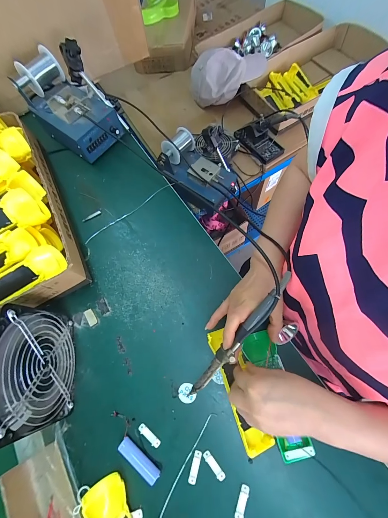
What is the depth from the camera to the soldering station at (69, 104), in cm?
50.5
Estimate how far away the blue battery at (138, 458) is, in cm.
31.8
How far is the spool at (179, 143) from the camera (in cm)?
61.5
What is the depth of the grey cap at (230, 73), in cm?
74.8
